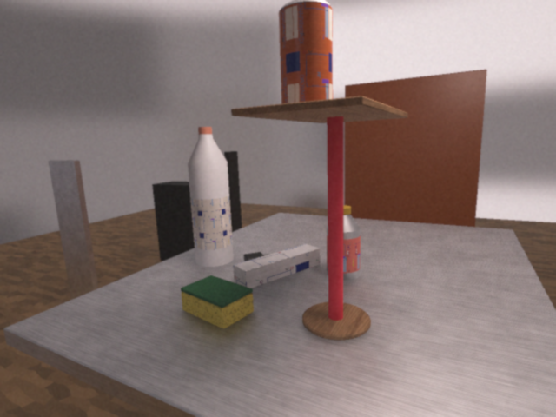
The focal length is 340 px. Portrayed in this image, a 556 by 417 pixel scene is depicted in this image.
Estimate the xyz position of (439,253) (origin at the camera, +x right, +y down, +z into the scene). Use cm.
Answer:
(38.2, 10.6, 80.1)

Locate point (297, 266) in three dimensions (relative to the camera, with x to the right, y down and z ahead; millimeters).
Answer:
(41, 122, 713)

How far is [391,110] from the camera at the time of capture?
0.422m

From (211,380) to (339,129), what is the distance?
0.350 metres

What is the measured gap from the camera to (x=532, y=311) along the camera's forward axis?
1.719ft

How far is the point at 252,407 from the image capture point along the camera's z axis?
0.355m

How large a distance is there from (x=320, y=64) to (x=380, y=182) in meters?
1.688

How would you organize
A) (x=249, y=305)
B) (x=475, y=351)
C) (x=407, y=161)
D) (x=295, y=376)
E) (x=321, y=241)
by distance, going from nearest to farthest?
(x=295, y=376), (x=475, y=351), (x=249, y=305), (x=321, y=241), (x=407, y=161)

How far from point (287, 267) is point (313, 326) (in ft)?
0.698

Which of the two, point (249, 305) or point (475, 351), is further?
point (249, 305)

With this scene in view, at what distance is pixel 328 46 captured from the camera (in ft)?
1.327

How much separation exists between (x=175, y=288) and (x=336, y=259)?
34.2 cm

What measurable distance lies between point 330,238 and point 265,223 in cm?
68.5

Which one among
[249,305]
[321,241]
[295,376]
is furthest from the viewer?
[321,241]

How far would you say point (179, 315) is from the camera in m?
0.551

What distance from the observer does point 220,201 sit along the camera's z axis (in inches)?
29.52

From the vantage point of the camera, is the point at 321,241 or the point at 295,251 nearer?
the point at 295,251

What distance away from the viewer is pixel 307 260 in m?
0.728

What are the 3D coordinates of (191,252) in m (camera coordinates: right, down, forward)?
(-0.224, 0.114, 0.877)

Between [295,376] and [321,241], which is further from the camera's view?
[321,241]

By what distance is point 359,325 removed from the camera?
0.488m

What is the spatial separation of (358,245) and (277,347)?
0.287 meters

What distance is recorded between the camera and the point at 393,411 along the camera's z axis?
34.2cm
